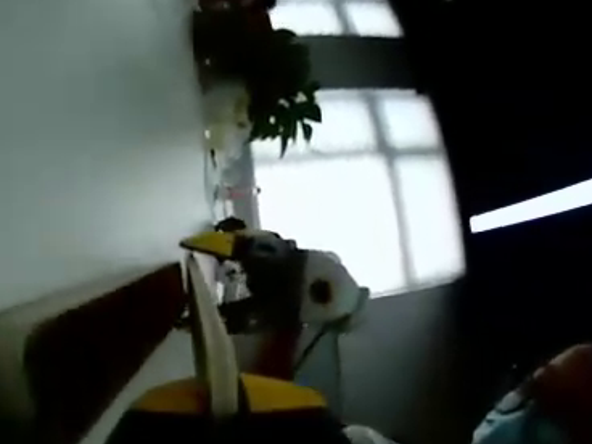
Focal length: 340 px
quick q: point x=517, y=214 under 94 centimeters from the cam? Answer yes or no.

No.

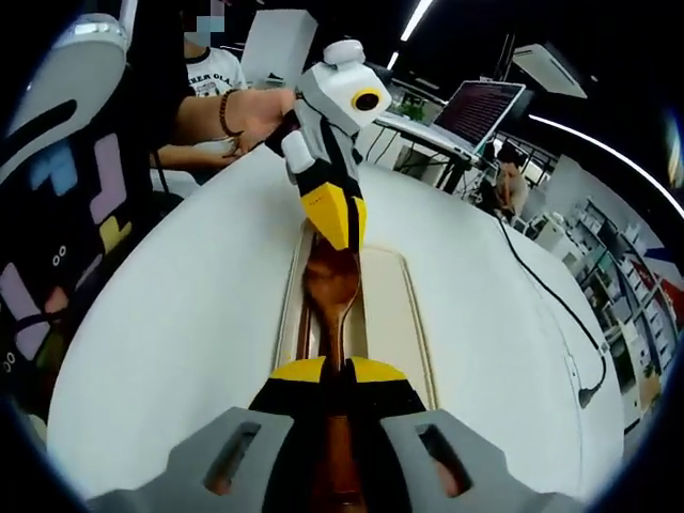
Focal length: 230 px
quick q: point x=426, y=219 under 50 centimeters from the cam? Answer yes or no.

Yes.

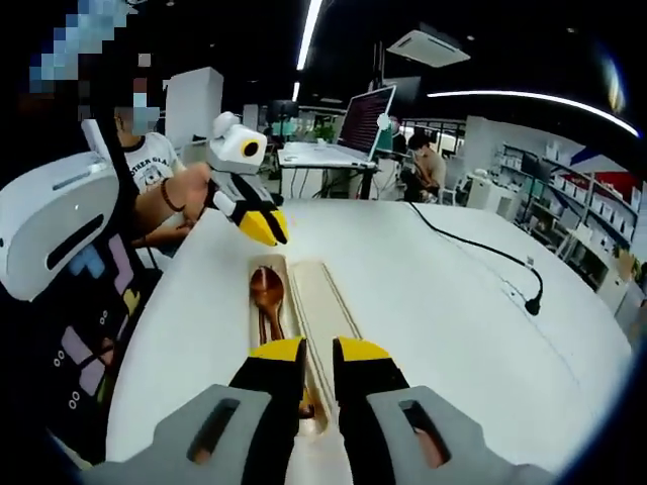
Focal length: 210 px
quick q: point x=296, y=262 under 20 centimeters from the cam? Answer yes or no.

No.

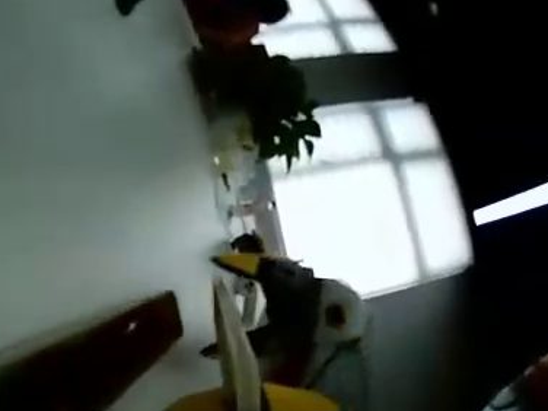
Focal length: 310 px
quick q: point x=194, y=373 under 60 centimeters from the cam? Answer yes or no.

Yes.

